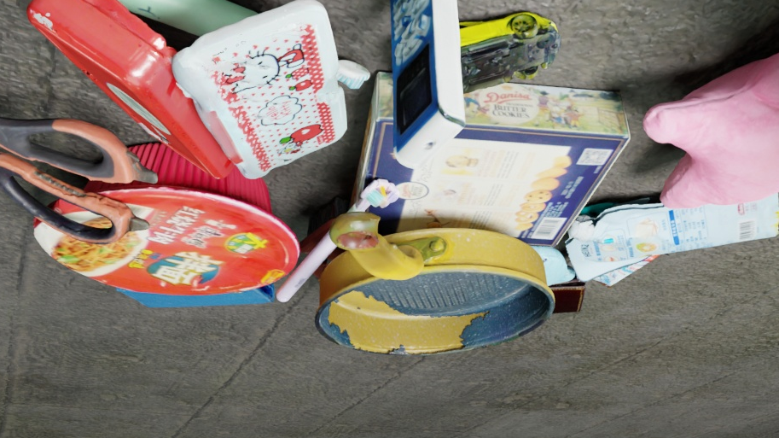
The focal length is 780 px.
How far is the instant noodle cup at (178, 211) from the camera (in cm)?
62.9
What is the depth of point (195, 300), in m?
0.76
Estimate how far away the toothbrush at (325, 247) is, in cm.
62.2
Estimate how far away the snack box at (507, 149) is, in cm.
60.9
